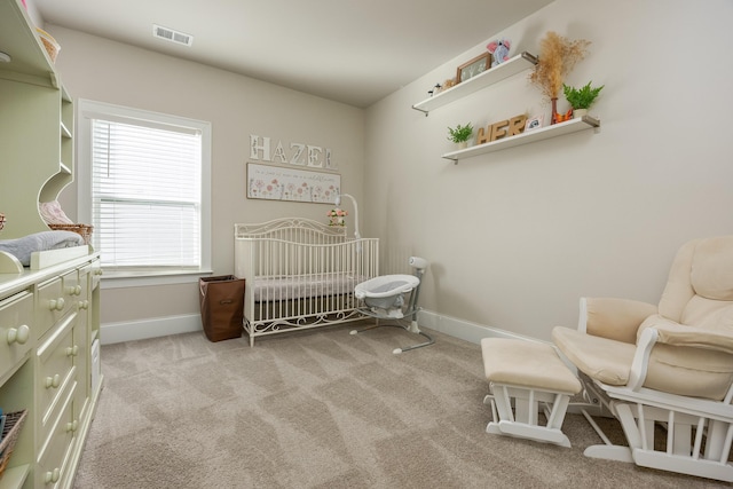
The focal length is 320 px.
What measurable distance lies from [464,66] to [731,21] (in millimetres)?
1493

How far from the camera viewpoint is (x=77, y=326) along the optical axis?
124 centimetres

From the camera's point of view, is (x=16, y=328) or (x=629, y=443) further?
(x=629, y=443)

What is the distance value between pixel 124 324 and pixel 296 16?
279 centimetres

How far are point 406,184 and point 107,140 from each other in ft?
8.79

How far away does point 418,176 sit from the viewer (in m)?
3.29

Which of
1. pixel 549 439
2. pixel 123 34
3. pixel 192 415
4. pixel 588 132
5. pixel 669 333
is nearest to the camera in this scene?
pixel 669 333

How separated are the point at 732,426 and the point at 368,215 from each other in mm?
3253

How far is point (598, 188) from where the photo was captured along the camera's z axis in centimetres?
201

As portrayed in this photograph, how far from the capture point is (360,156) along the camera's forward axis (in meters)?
4.00

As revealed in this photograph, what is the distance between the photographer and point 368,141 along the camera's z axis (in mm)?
3967

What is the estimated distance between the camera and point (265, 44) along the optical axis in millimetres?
2668

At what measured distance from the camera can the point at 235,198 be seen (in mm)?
3189

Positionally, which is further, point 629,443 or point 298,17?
point 298,17

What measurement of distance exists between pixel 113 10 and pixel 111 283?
6.67 feet

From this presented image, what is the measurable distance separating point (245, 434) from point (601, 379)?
5.00 ft

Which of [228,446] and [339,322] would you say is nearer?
[228,446]

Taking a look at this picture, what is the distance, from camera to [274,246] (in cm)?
274

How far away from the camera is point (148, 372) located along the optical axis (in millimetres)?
2104

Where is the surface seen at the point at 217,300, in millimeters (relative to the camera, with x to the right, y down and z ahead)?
(-1243, 467, 2682)

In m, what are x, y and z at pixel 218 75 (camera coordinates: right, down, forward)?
(-1.42, -1.62, 3.08)

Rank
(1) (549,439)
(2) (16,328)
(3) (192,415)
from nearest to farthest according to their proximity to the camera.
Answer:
(2) (16,328) → (1) (549,439) → (3) (192,415)

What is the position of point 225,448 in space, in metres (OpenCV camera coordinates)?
(-0.60, 0.87, 1.37)
